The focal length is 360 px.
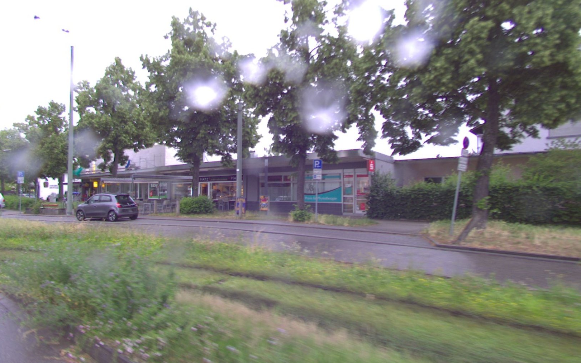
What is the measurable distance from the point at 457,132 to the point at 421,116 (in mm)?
1658

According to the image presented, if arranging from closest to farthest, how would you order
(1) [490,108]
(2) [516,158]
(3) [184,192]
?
(1) [490,108] < (2) [516,158] < (3) [184,192]

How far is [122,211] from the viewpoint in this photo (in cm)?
1892

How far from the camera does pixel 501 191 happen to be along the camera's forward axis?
1668 centimetres

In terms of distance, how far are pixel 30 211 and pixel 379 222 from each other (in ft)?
81.8

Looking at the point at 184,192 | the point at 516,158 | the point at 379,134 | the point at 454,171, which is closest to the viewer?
the point at 379,134

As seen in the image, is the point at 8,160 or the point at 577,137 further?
the point at 8,160

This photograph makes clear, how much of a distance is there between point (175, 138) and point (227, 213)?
6.88 meters

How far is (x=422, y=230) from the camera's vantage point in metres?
14.5

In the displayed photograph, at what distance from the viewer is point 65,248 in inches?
345

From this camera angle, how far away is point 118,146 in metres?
28.3

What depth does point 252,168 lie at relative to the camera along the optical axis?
27.1 meters

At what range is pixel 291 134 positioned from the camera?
1725 centimetres

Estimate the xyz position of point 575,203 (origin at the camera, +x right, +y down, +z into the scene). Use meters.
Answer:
(11.52, 0.85, 15.27)

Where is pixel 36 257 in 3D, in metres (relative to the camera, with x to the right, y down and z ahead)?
(-5.71, 1.66, 7.68)

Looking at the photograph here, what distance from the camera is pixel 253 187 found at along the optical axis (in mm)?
27723

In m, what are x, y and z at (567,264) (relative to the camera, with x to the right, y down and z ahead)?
(6.55, 1.92, 8.89)

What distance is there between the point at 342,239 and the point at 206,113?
1161 cm

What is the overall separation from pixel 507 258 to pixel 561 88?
18.4 ft

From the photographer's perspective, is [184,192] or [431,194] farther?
[184,192]

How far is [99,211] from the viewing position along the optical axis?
1896cm

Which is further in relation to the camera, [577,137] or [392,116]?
[577,137]

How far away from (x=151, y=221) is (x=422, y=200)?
14508 millimetres
